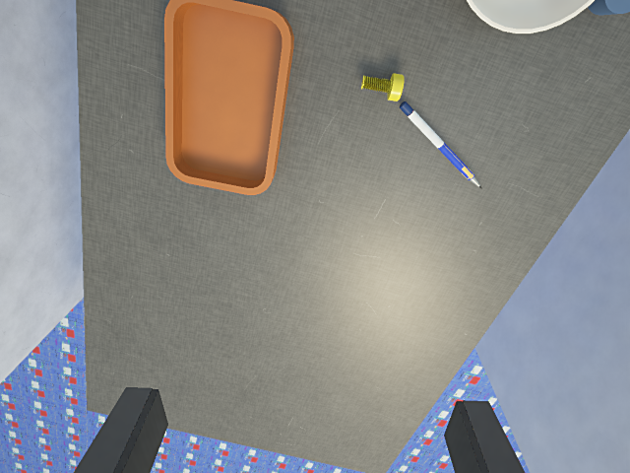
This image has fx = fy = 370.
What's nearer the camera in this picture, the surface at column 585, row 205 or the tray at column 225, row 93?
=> The tray at column 225, row 93
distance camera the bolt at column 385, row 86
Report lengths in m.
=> 0.331m
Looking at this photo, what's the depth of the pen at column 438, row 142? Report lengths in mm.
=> 360mm
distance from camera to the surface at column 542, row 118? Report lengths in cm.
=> 35.2cm
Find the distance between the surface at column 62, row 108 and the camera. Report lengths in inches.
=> 22.9in
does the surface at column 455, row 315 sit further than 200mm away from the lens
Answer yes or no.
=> Yes
